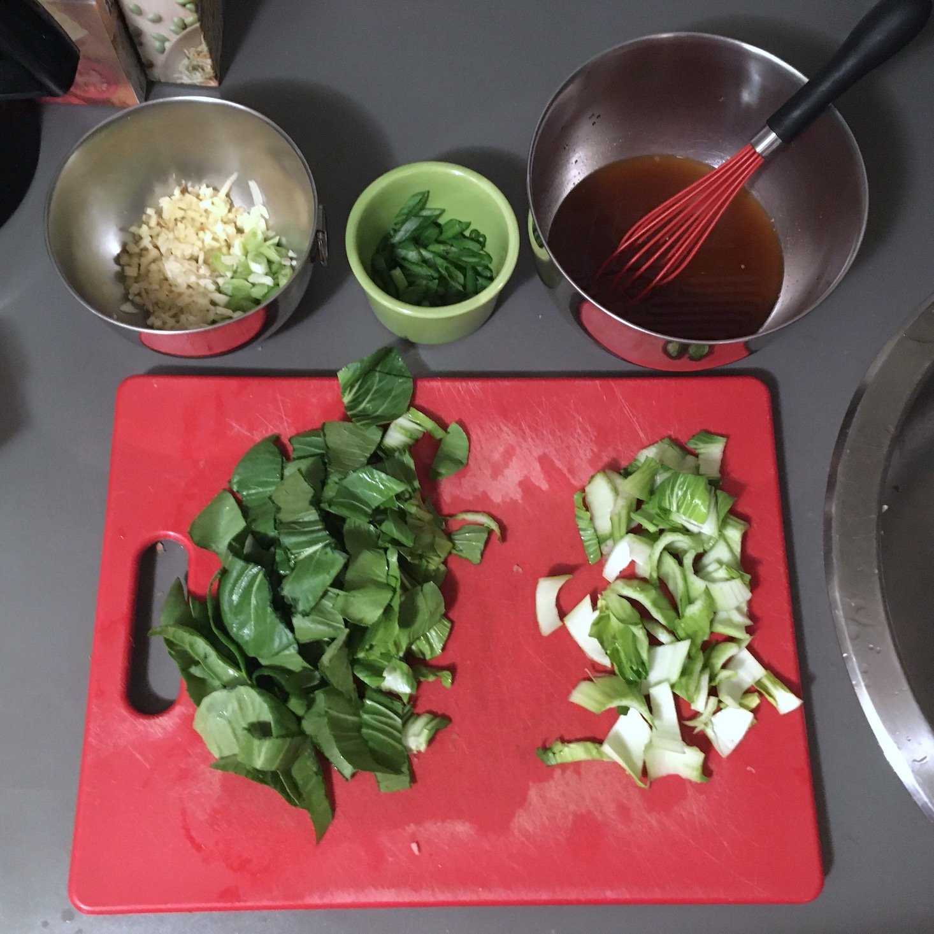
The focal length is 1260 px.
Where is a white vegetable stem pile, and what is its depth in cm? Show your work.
Position in the image: (675, 622)
Opposite edges: (661, 440), (667, 773)
Apparent size = √((667 - 661)² + (773 - 440)²) = 333 px
True size ≈ 16.9 cm
Depth = focal length · true size / apparent size = 1260 · 16.9 / 333 = 63.9 cm
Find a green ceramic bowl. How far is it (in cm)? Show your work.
Position in the image: (456, 204)
Opposite edges: (432, 342), (433, 162)
Apparent size = √((433 - 432)² + (342 - 162)²) = 180 px
True size ≈ 9.3 cm
Depth = focal length · true size / apparent size = 1260 · 9.3 / 180 = 65.1 cm
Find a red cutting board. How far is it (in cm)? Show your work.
Position in the image: (490, 696)
Opposite edges: (92, 690), (793, 673)
Apparent size = √((793 - 92)² + (690 - 673)²) = 701 px
True size ≈ 34.9 cm
Depth = focal length · true size / apparent size = 1260 · 34.9 / 701 = 62.7 cm
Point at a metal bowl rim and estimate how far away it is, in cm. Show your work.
Position in the image: (761, 55)
Opposite edges: (554, 94), (854, 257)
Apparent size = √((854 - 554)² + (257 - 94)²) = 341 px
True size ≈ 17.8 cm
Depth = focal length · true size / apparent size = 1260 · 17.8 / 341 = 65.8 cm
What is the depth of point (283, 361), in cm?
68.5
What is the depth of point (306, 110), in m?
0.726
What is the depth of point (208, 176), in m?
0.691
